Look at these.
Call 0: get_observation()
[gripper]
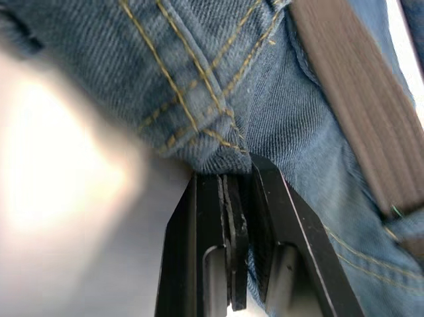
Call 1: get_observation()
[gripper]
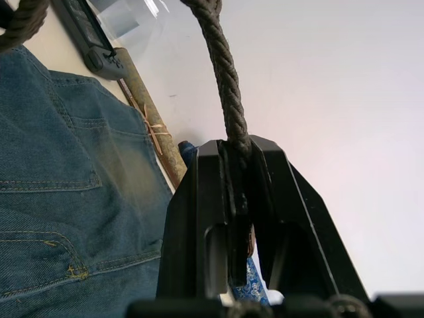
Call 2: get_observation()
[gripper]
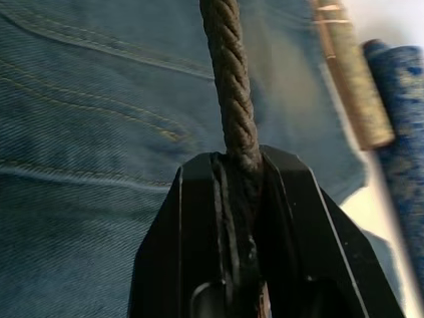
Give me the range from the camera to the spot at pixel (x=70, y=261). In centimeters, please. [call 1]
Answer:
Roughly 19.0 centimetres.
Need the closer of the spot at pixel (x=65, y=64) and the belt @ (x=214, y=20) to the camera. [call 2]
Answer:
Should be the belt @ (x=214, y=20).
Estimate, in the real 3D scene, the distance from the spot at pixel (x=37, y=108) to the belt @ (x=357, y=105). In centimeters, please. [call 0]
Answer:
About 12.8 centimetres apart.
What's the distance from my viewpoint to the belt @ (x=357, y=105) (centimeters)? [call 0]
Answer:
Roughly 12.3 centimetres from the viewpoint.
